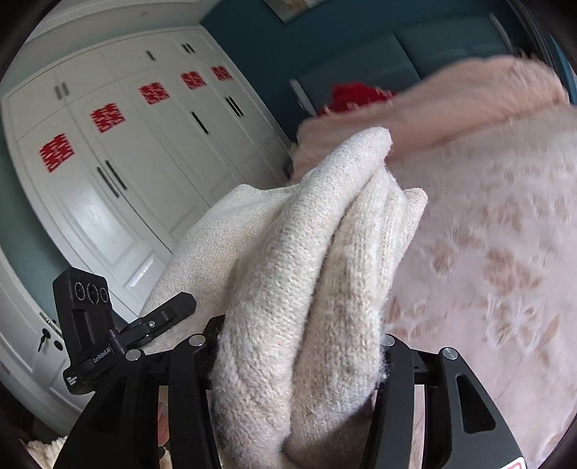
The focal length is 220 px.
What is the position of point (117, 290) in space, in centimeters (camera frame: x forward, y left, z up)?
(86.2, 86.7, -23.7)

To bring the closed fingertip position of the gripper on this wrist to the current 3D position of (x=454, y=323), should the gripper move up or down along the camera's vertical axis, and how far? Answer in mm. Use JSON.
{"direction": "down", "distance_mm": 80}

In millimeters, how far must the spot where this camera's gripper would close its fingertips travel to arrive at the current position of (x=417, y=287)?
305

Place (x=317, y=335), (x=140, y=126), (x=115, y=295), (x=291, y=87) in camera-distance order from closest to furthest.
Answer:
1. (x=317, y=335)
2. (x=115, y=295)
3. (x=140, y=126)
4. (x=291, y=87)

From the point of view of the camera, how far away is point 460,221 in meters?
0.37

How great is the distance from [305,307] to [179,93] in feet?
6.06

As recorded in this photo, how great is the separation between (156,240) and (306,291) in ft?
4.13

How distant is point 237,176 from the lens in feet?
5.24

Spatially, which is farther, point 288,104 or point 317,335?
point 288,104

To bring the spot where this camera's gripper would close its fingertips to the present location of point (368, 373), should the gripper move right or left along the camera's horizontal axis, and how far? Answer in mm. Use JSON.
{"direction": "right", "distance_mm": 23}

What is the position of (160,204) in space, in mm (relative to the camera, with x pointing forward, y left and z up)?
(1128, 749, 223)

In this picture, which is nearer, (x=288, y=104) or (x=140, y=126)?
(x=140, y=126)

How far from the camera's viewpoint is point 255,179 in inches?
67.88

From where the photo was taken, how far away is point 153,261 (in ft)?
3.47

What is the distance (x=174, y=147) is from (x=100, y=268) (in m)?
0.88

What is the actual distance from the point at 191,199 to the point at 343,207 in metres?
1.39

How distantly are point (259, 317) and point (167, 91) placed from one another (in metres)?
1.81

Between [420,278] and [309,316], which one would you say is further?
[420,278]

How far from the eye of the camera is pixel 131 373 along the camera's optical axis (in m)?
0.05

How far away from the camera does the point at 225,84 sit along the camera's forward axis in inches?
63.36

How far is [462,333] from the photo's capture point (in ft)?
0.74

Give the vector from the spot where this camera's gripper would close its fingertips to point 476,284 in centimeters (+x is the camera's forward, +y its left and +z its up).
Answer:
(13.2, -29.9, -2.9)

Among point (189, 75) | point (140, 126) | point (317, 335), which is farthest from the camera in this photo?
point (189, 75)

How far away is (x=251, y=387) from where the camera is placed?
59 mm

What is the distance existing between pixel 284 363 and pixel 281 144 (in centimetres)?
220.9

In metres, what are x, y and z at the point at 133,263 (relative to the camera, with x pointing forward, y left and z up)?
(0.962, 0.817, -0.105)

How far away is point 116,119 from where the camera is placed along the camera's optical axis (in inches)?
35.41
